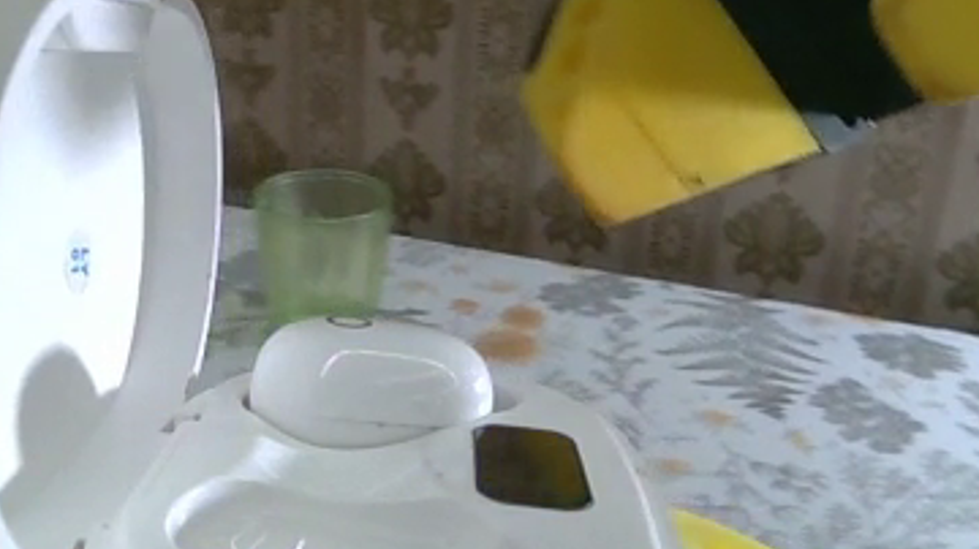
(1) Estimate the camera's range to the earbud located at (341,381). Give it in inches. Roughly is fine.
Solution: 3 inches.
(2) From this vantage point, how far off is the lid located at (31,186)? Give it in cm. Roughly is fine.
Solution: 7 centimeters.
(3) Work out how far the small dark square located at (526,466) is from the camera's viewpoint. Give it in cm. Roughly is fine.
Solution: 8 centimeters.
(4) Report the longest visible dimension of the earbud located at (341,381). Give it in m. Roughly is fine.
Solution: 0.02 meters.
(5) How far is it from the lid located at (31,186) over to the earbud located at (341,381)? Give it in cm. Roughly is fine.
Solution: 3 centimeters.
